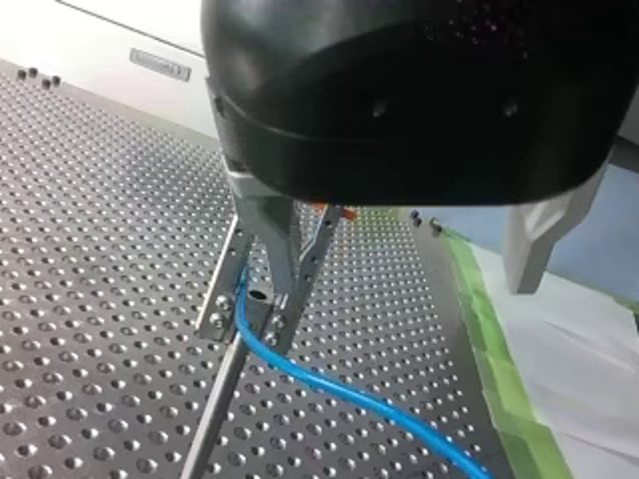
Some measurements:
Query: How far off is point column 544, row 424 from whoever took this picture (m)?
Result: around 0.45 meters
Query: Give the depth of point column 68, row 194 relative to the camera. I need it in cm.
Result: around 52 centimeters
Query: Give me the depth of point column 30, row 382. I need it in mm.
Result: around 310 millimeters
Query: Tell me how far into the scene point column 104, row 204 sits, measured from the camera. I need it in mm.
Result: around 524 millimeters
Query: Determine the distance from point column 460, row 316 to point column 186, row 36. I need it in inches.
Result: around 35 inches
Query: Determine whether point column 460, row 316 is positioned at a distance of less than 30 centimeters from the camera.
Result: no
